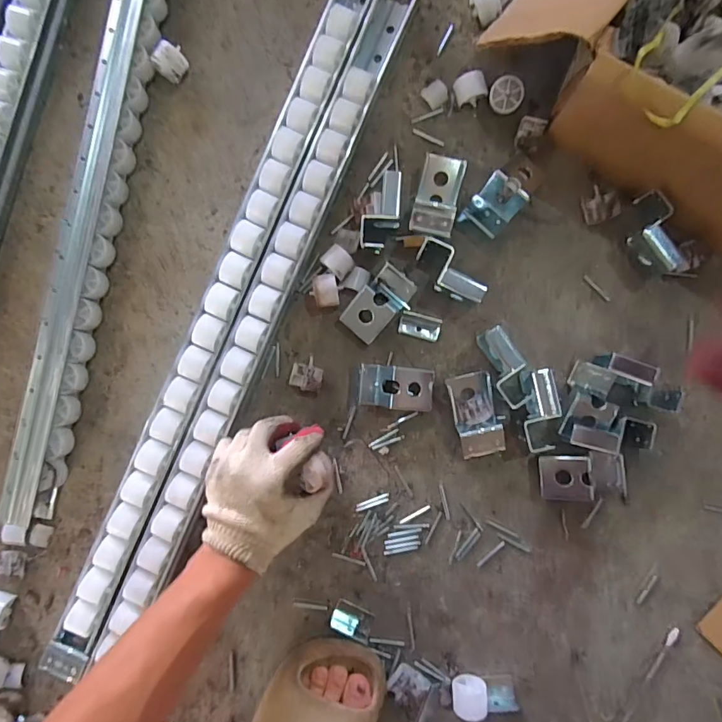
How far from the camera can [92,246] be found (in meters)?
0.491

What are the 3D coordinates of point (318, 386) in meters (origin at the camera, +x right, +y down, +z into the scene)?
(-0.046, 0.027, 0.497)

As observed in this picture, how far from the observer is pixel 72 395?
0.502m

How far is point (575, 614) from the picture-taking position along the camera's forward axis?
1.635 feet

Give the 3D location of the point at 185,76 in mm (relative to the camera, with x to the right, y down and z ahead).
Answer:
(-201, -325, 524)

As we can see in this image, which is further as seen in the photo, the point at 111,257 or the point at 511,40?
the point at 111,257

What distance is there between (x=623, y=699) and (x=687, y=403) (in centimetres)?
32.0

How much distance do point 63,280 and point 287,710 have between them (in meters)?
0.493

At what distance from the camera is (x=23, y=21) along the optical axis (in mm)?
493

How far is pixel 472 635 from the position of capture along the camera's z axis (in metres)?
0.501

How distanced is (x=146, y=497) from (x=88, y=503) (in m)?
0.101

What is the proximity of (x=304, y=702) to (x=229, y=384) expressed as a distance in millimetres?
324

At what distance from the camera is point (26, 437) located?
484mm

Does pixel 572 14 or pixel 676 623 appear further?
pixel 676 623

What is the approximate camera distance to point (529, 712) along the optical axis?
1.616 feet

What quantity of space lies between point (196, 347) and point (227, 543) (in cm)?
19.7

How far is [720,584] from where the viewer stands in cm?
49.7

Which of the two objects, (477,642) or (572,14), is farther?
(477,642)

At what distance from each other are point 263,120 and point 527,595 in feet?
1.984

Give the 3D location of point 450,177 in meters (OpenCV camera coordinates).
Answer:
(0.099, -0.202, 0.512)

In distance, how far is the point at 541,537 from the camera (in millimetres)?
502
